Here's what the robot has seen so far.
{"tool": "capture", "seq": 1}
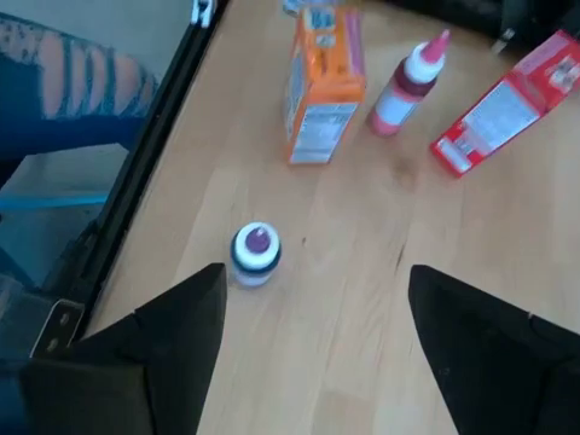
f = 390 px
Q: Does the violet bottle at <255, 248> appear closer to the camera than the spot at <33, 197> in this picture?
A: Yep.
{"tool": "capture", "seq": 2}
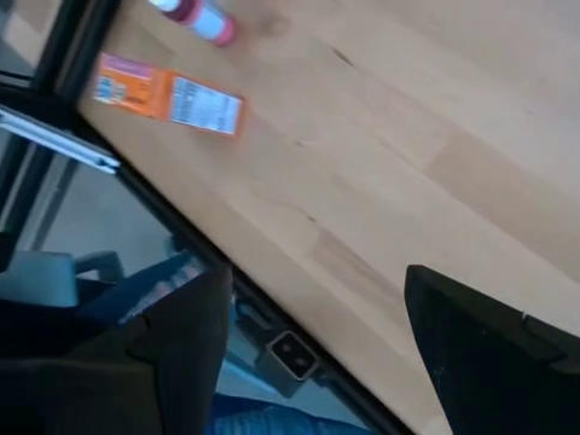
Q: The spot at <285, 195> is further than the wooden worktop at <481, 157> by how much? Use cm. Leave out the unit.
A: 7.8
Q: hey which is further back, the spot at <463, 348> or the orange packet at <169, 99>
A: orange packet at <169, 99>
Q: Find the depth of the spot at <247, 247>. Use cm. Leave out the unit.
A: 41.9
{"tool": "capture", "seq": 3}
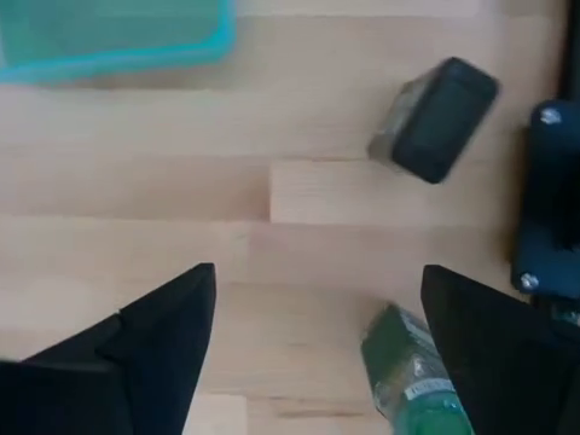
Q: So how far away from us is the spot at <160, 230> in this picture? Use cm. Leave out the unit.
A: 29.0
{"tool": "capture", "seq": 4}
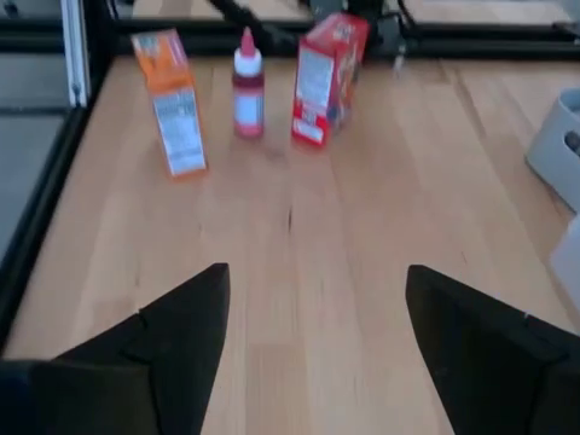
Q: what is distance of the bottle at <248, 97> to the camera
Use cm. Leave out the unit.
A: 41.4
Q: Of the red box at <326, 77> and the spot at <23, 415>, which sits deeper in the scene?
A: red box at <326, 77>
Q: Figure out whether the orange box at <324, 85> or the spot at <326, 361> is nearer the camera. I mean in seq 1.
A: orange box at <324, 85>
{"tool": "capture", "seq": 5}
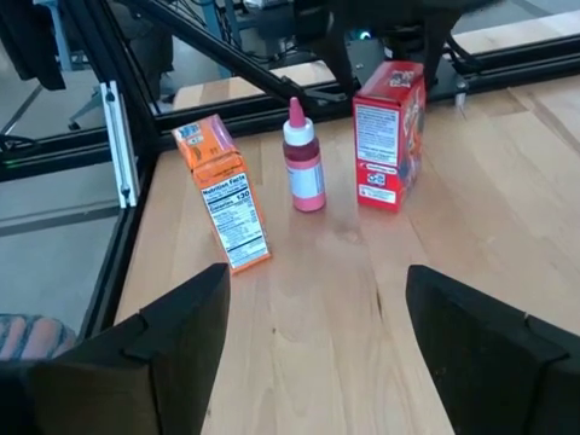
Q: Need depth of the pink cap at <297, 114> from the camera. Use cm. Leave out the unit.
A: 34.4
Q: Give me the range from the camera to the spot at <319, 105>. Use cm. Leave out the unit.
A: 51.1
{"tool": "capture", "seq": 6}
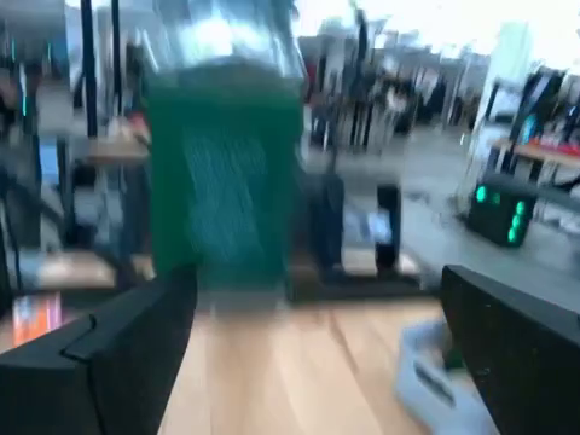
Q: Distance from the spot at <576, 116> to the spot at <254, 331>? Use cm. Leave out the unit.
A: 380.0
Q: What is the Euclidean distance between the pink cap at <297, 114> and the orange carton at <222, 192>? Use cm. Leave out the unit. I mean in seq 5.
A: 10.2
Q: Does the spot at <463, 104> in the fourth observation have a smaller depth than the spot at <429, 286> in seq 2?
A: Nope.
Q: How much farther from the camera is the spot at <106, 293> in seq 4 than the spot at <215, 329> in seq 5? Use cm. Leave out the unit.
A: 24.6
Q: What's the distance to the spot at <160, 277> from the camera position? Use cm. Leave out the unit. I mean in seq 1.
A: 32.5
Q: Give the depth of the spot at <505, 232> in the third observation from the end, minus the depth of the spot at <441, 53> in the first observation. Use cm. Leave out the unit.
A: 10.0
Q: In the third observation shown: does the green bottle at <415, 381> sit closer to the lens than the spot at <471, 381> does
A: Nope.
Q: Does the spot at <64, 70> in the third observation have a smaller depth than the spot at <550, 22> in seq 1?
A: Yep.
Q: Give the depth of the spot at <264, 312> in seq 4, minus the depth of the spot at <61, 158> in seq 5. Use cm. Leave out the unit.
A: -20.4
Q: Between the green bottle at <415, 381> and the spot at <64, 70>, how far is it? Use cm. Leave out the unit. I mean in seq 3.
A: 30.2
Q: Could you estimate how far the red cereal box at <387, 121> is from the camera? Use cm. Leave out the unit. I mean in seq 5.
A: 32.0
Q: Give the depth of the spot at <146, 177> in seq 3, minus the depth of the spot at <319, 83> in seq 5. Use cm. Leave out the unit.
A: -27.2
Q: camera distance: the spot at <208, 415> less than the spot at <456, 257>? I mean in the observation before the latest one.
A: Yep.
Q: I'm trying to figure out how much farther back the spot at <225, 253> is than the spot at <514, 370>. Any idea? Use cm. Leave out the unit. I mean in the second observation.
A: 36.8
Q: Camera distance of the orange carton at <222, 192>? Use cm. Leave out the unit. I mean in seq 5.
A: 30.2
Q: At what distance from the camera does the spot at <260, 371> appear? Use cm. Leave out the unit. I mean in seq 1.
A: 31.1
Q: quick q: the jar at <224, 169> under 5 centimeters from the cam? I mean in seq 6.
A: Nope.
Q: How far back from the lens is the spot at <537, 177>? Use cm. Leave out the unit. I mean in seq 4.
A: 44.8
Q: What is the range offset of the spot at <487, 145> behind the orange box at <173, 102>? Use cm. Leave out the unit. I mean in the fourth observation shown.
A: 13.2
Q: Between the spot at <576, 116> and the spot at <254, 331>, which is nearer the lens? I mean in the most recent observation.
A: spot at <254, 331>
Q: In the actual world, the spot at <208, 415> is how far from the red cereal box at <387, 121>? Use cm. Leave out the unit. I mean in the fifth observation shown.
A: 26.3
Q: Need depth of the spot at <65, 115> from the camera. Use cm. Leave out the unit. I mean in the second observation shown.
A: 50.8
